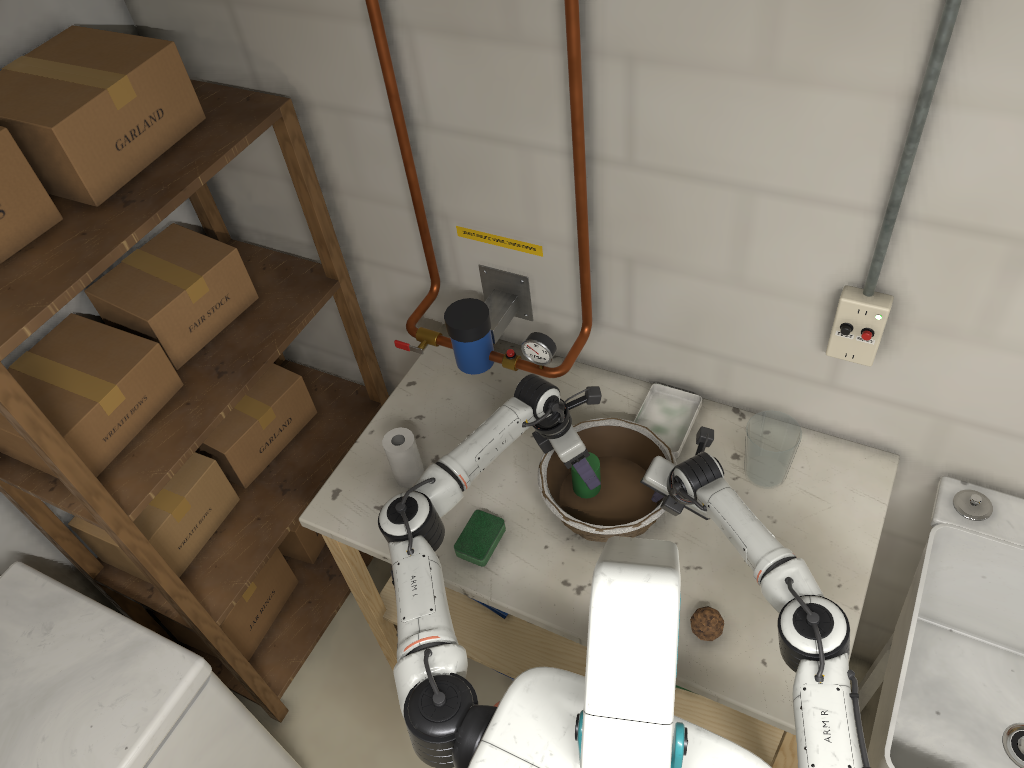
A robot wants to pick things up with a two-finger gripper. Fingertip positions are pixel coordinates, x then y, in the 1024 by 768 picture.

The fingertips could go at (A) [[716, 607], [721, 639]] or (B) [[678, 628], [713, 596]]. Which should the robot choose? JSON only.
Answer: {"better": "A", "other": "slips"}

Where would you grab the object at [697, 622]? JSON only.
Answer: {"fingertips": [[704, 601], [711, 644]]}

